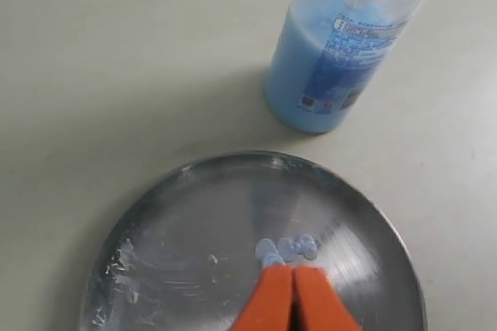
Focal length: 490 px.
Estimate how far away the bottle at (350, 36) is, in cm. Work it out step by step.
Physical size ≈ 8.0 cm
Edges: (290, 3), (386, 55)
Size in the image = √((386 - 290)² + (55 - 3)²) = 109 px
Distance = focal length × physical size / size in the image = 490 × 8.0 / 109 = 36.0 cm
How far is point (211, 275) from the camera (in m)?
0.378
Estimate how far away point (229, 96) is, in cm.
45.6
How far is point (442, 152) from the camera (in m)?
0.485
